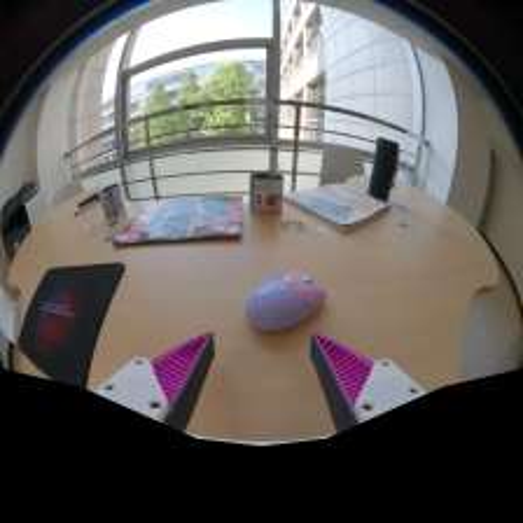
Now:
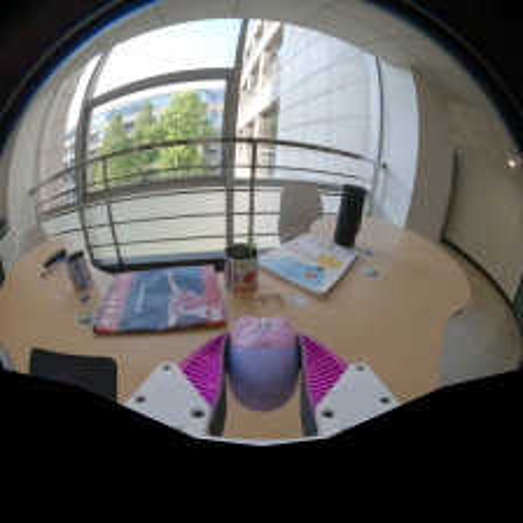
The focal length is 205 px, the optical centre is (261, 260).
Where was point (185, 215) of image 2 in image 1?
[228, 171]
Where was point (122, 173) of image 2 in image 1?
[165, 132]
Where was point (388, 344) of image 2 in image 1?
[410, 287]
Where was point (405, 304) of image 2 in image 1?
[433, 258]
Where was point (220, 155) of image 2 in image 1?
[265, 116]
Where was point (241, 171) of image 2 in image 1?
[285, 132]
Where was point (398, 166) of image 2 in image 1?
[440, 146]
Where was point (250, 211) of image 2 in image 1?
[294, 170]
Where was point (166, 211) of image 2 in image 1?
[210, 167]
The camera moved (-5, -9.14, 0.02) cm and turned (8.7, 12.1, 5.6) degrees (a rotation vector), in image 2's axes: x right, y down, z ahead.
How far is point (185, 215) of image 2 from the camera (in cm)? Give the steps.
Same point in image 1: (228, 171)
Lens distortion: too large to triangulate
Estimated depth ≈ 165.1 cm
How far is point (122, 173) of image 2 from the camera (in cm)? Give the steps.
Same point in image 1: (165, 132)
Lens distortion: too large to triangulate
Estimated depth ≈ 131.9 cm
